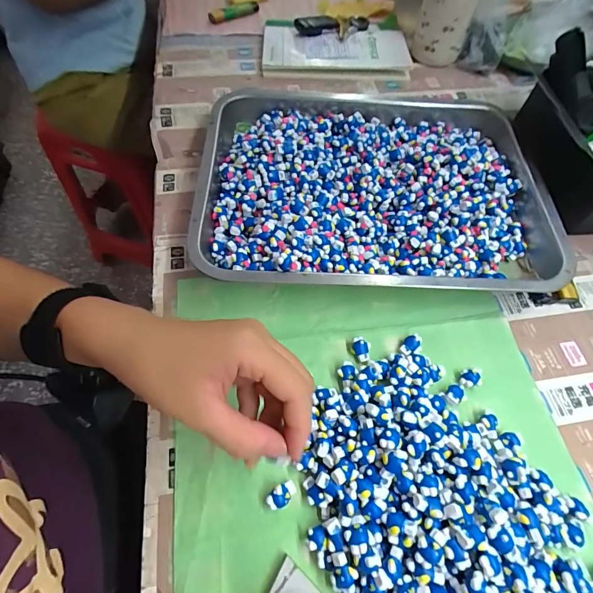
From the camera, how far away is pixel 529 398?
305mm

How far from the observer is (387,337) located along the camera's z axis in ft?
1.066

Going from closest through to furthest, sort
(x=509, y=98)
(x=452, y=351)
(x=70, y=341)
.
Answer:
(x=70, y=341)
(x=452, y=351)
(x=509, y=98)

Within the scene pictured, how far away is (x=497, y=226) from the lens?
363 millimetres

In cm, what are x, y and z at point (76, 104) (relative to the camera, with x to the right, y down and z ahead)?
(-48.3, -42.2, 79.8)

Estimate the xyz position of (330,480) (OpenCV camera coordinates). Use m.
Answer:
(0.023, 0.126, 0.249)

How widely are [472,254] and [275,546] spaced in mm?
298

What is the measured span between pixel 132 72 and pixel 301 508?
903mm

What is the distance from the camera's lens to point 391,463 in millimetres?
241

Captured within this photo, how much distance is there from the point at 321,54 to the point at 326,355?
0.394 m

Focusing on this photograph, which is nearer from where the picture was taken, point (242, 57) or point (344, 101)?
point (344, 101)

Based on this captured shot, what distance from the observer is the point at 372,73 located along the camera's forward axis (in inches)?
18.94

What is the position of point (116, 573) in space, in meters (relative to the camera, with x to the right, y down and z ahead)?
(-0.133, 0.205, 0.269)

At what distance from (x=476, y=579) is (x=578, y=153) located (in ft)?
1.163

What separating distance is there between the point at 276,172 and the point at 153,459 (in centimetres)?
27.4

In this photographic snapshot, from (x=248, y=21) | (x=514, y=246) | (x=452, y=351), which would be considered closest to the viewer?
(x=452, y=351)

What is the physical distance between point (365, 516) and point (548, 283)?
24.4 cm

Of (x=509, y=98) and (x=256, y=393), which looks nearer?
(x=256, y=393)

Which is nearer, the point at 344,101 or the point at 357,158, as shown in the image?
the point at 357,158

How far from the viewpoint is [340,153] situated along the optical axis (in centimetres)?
38.4

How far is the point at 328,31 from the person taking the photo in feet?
1.621

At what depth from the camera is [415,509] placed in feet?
0.764

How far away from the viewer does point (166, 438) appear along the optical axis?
276 millimetres
